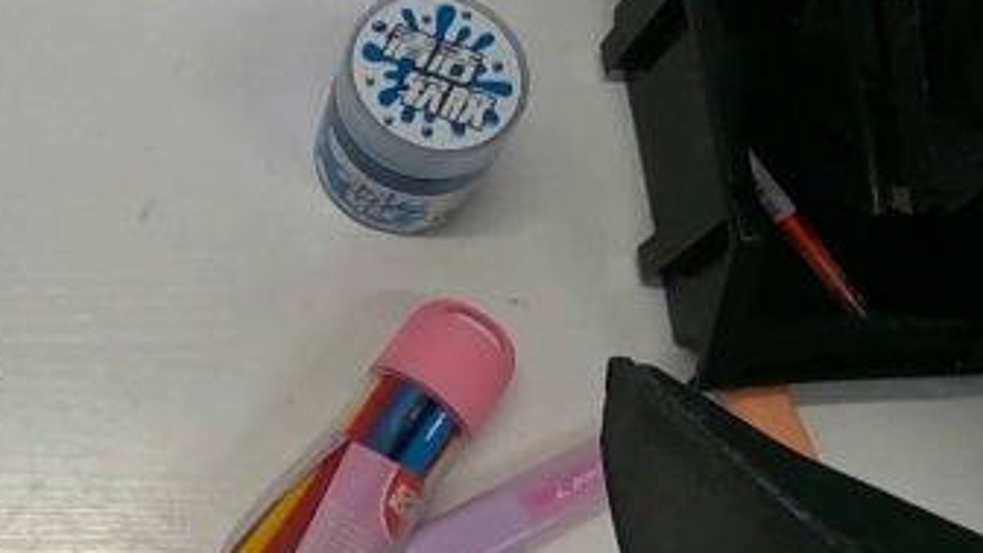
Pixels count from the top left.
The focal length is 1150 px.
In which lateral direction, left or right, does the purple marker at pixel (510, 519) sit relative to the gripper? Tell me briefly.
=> Right!
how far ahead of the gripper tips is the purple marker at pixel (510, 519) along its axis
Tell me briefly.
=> 9.6 cm.
